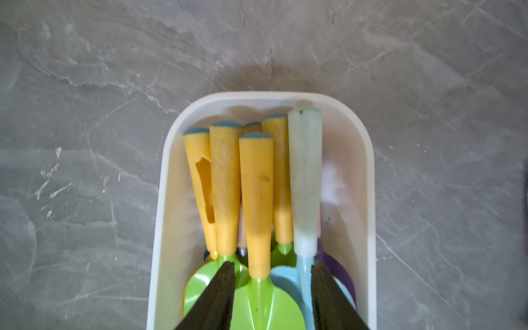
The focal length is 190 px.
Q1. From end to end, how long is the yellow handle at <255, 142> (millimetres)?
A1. 105

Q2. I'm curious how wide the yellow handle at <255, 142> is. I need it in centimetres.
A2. 2.2

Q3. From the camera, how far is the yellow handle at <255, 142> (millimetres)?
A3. 132

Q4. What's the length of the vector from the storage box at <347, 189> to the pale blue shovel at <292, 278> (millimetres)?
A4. 85

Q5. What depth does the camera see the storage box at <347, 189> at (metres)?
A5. 0.168

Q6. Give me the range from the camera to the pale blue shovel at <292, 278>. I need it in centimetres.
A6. 14.9

